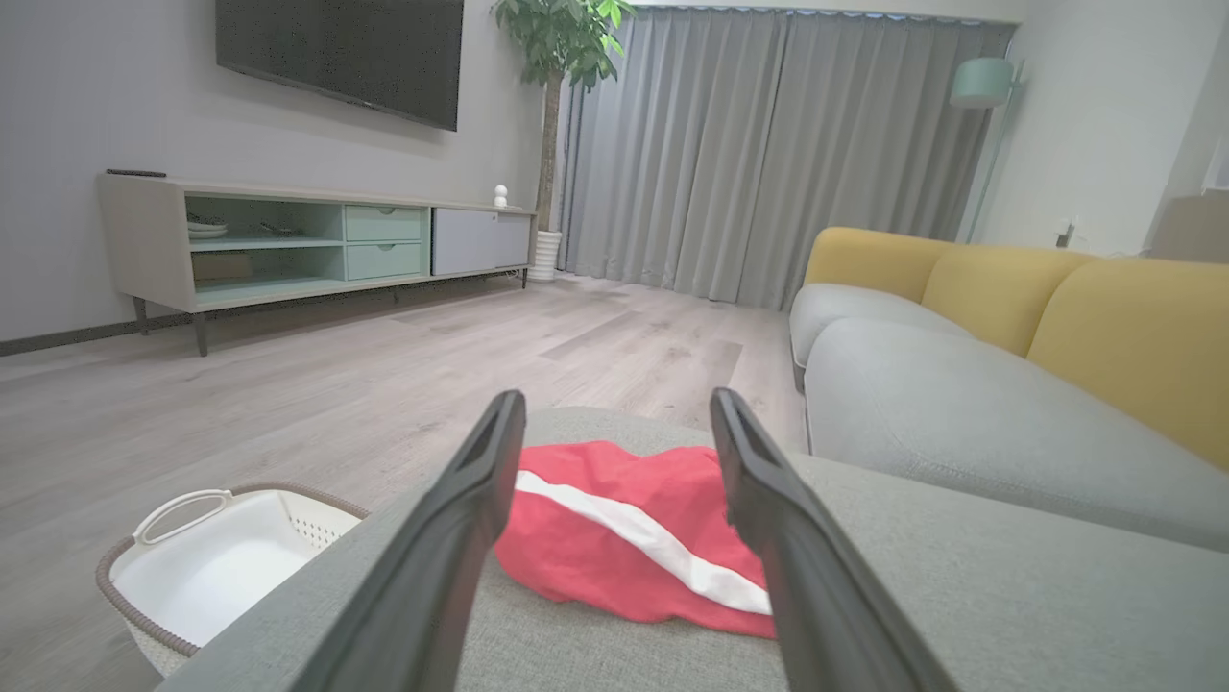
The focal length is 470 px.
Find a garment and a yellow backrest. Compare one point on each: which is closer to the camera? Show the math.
Garment: pixel (620, 541), depth: about 26.1 cm
Yellow backrest: pixel (1133, 330), depth: about 99.7 cm
Depths: 26.1 < 99.7
Closer: garment
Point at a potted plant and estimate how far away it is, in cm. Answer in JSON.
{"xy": [561, 30], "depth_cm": 275.1}
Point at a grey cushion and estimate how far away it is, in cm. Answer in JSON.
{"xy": [936, 411], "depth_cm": 71.6}
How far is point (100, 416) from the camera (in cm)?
102.1
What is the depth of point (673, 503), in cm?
27.8
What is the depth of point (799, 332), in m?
1.966
